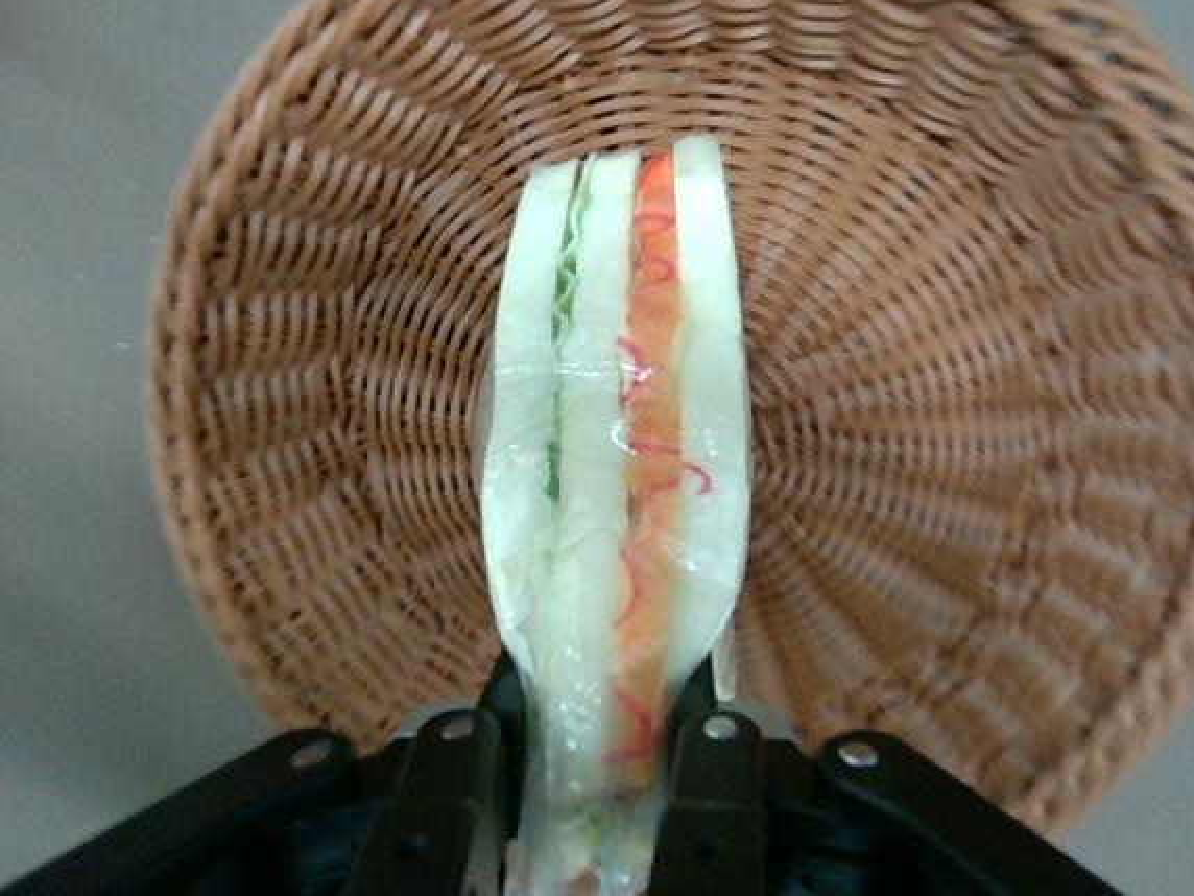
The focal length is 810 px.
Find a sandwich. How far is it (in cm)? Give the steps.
Location: (614, 519)
Opposite edges: (481, 515), (748, 515)
Span in the image = 748 - 481 = 267 px
Actual span ≈ 4.8 cm
Distance from the camera = focal length * actual span / span in the image = 810 * 4.8 / 267 = 14.6 cm
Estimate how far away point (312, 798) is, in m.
0.103
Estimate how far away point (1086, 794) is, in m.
0.216
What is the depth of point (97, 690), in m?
0.304
